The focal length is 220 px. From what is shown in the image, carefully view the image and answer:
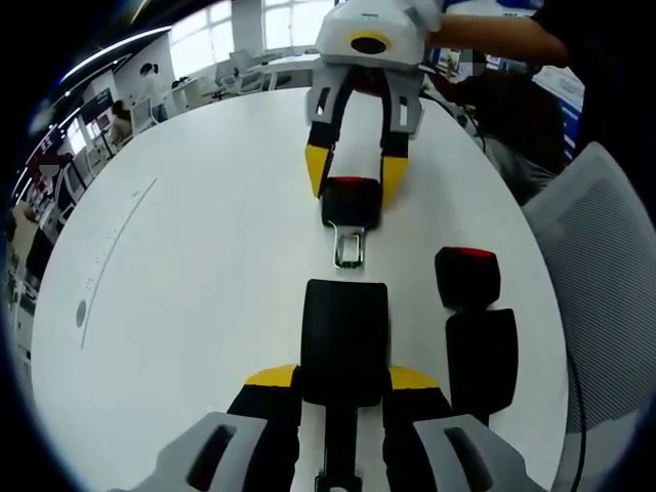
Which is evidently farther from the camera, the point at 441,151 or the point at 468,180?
the point at 441,151

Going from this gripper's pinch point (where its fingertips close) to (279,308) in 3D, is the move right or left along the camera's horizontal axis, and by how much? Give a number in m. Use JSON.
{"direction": "left", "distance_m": 0.047}

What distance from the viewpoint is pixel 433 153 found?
27.6 centimetres

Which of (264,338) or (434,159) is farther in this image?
(434,159)

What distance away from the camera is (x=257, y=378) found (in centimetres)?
8.6

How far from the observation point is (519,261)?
18.2 cm

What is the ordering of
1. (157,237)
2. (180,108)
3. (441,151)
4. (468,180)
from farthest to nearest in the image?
1. (180,108)
2. (441,151)
3. (468,180)
4. (157,237)

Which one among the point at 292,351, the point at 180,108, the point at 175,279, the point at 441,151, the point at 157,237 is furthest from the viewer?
the point at 180,108

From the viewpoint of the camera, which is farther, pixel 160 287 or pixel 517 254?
pixel 517 254

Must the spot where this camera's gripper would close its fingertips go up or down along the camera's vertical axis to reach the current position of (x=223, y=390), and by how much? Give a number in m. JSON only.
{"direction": "down", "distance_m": 0.035}

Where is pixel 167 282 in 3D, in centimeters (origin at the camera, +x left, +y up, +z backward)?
(16.3, -2.1, -16.0)

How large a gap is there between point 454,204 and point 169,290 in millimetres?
311

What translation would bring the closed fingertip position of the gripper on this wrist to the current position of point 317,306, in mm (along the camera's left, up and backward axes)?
(16, 32, -6)

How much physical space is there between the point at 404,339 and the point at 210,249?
0.604 ft

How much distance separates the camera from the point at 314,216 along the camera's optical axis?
20.0 centimetres

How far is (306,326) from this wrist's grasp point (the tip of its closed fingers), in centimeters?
3.0

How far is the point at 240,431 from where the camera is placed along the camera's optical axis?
0.047m

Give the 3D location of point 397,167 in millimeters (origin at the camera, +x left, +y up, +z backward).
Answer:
(-51, 81, -173)

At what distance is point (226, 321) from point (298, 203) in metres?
0.130

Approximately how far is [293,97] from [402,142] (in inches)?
16.77

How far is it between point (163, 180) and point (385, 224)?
1.103 feet

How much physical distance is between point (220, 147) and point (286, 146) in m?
0.120

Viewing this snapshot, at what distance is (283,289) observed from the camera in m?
0.162

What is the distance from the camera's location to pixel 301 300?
0.520 feet

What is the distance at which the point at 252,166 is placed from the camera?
24.4cm

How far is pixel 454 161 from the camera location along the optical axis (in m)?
0.270

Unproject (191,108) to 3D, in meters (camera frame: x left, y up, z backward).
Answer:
(2.666, 2.763, -2.510)
